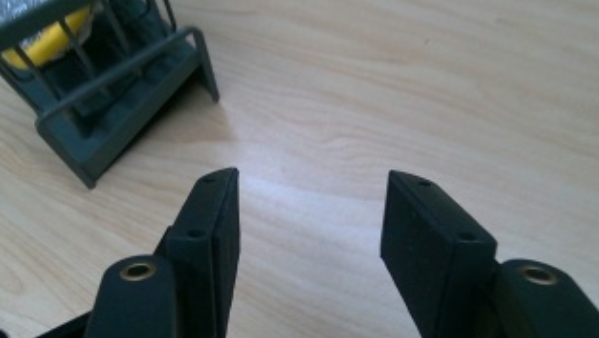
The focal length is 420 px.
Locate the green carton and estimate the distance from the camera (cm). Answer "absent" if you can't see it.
absent
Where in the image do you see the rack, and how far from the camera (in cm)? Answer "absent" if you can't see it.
(x=111, y=75), 19.1 centimeters
